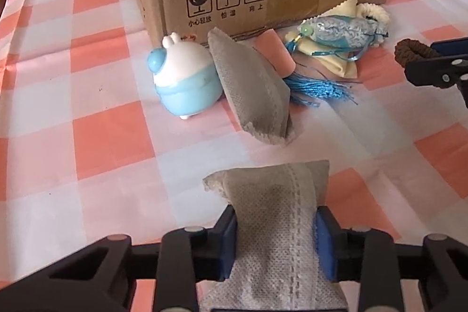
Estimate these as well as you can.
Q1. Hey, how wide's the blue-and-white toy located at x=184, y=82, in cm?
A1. 4.0 cm.

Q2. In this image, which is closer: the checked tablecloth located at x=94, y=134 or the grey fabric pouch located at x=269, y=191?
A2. The grey fabric pouch.

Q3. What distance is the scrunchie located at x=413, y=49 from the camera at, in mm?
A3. 240 mm.

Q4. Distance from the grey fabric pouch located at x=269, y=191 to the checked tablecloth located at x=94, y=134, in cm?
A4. 14.4 cm.

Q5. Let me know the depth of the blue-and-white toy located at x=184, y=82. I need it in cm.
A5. 20.9 cm.

